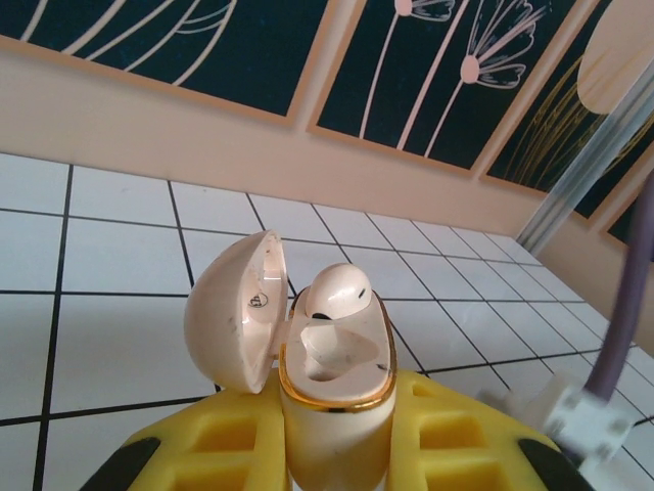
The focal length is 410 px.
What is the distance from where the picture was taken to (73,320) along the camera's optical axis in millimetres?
279

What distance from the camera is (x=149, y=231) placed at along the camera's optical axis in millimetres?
391

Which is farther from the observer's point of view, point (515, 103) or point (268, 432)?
point (515, 103)

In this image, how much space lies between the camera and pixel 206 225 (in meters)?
0.438

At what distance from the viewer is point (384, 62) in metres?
0.502

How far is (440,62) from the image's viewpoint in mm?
534

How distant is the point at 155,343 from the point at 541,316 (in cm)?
53.5

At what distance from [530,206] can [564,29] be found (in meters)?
0.343

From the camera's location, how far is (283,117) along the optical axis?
1.618 ft

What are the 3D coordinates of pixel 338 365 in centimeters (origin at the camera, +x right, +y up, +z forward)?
(0.3, -2.3, 8.0)

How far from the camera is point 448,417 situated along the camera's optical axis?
2.74 inches

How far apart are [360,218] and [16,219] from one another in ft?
1.382

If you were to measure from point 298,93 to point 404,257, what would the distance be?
0.259m

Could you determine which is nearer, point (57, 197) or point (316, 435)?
point (316, 435)

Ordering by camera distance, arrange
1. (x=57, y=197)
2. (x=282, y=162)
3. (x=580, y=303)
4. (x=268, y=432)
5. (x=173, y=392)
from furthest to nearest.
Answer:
(x=580, y=303) > (x=282, y=162) > (x=57, y=197) > (x=173, y=392) > (x=268, y=432)

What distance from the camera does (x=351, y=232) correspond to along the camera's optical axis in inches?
22.22

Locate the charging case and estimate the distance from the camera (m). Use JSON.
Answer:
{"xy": [335, 384], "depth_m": 0.069}

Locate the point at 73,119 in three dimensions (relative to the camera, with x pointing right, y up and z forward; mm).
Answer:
(-256, 130, 406)
